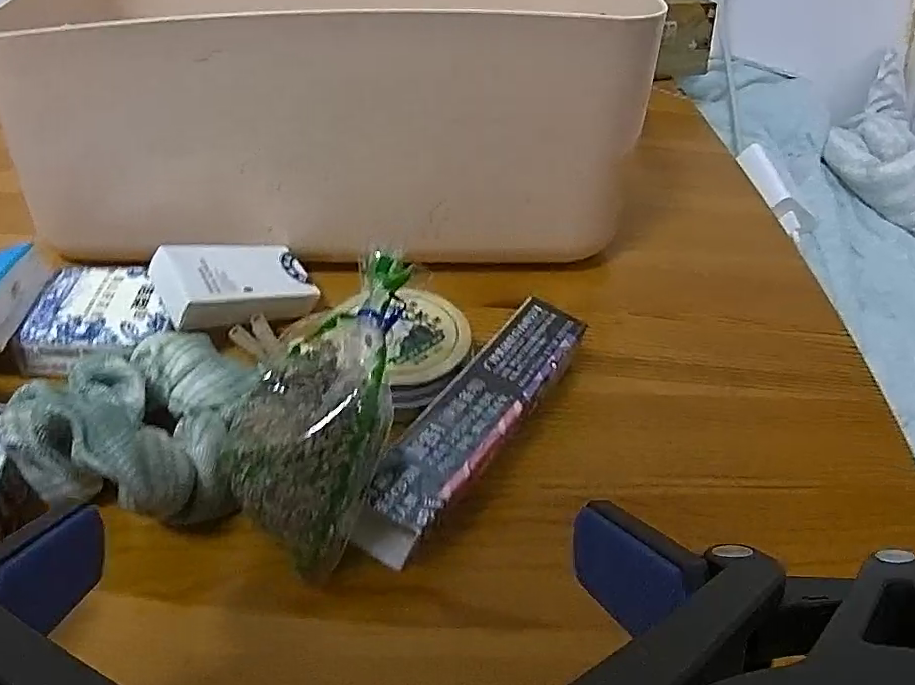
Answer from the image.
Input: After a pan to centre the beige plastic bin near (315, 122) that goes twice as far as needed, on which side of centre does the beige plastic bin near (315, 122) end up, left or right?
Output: Right
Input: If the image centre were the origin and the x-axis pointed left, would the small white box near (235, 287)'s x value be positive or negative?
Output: Positive
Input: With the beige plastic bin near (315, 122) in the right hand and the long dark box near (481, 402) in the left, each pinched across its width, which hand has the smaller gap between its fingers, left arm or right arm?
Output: Left arm
